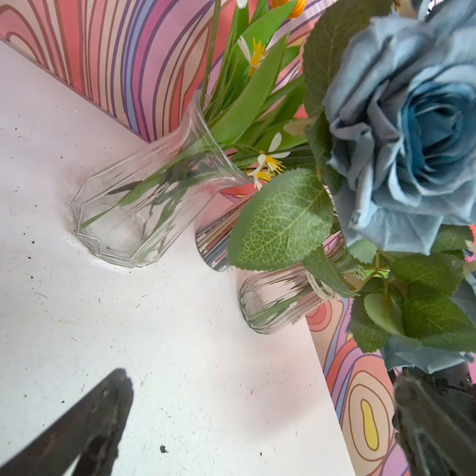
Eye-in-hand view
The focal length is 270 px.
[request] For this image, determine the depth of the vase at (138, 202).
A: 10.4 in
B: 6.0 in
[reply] A
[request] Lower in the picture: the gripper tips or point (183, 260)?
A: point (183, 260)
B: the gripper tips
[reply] B
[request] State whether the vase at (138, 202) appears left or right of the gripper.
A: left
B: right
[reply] A
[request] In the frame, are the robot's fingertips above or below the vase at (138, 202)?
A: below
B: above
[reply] A
